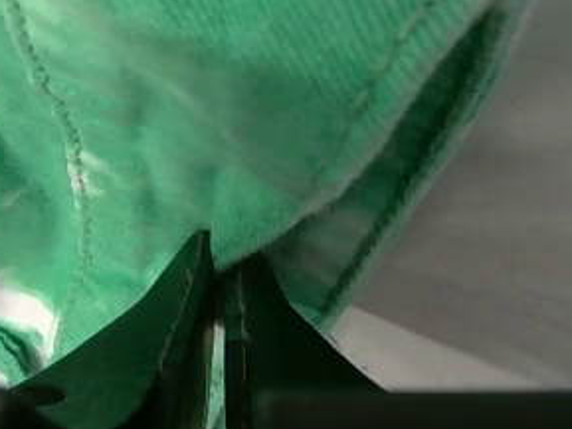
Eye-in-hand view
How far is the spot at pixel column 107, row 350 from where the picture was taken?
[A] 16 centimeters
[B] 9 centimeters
B
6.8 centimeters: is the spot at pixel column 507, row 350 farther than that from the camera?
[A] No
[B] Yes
B
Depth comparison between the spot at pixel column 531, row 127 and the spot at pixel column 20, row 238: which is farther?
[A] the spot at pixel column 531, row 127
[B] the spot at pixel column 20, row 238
B
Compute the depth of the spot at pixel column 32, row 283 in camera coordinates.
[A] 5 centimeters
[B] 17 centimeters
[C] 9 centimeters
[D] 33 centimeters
B
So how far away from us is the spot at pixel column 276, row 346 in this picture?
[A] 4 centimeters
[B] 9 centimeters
B
